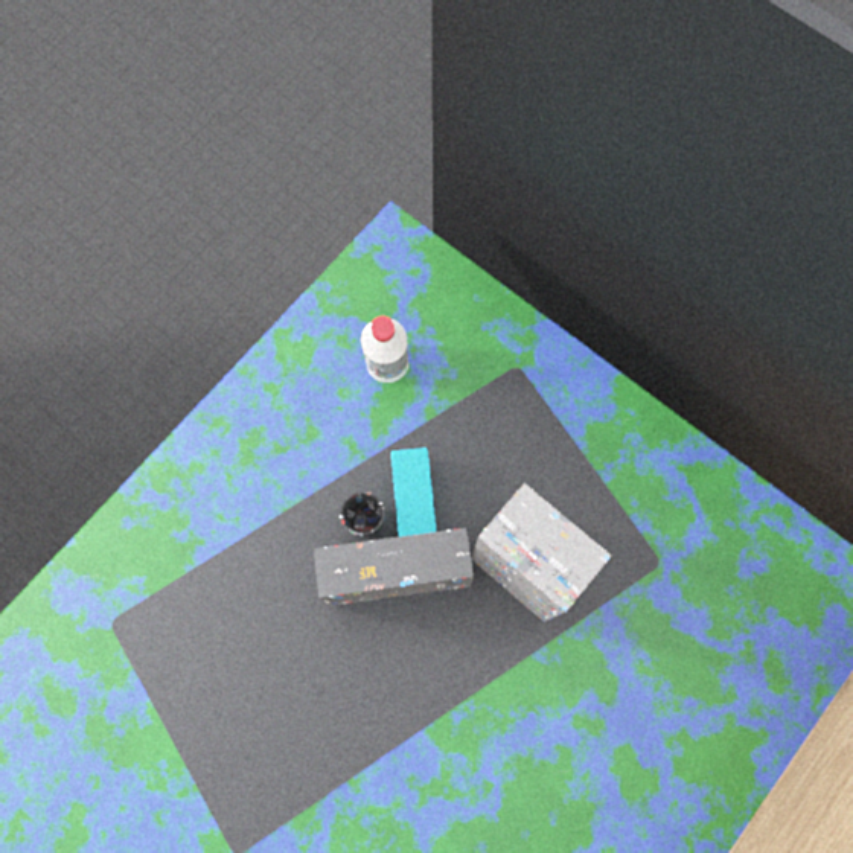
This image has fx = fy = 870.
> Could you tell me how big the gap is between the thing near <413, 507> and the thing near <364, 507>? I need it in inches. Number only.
0.6
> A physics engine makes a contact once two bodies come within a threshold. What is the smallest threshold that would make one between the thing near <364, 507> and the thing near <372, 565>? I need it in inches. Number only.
0.6
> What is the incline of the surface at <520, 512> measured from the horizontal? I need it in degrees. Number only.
0
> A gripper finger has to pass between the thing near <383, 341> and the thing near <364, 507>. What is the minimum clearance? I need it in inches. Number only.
6.6
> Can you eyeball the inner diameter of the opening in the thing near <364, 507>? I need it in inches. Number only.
2.0
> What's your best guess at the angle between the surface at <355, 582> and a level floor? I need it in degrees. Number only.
0
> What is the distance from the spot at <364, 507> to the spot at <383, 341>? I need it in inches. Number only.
8.5
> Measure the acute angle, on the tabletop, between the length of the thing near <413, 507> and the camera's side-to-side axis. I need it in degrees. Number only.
84
